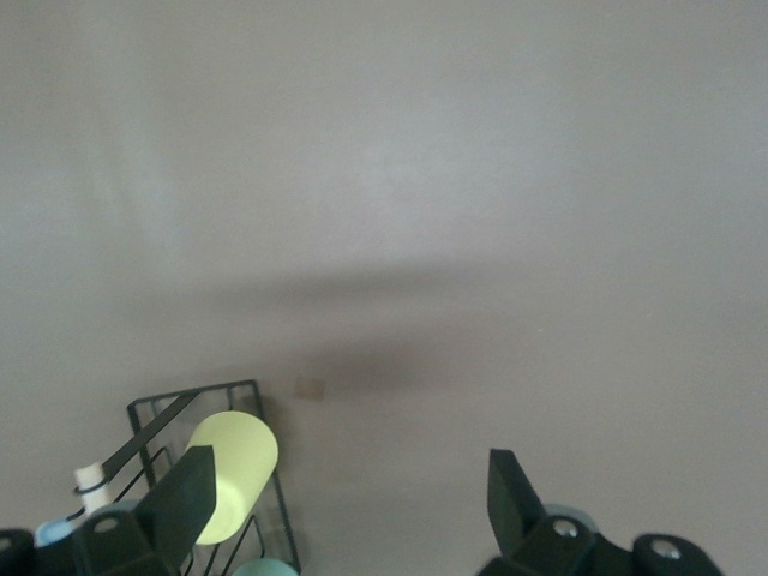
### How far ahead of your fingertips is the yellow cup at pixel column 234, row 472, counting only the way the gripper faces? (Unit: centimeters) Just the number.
16.5

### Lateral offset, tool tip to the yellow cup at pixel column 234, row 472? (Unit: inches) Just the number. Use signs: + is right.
-3.9

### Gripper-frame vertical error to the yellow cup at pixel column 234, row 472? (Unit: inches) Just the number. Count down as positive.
3.7

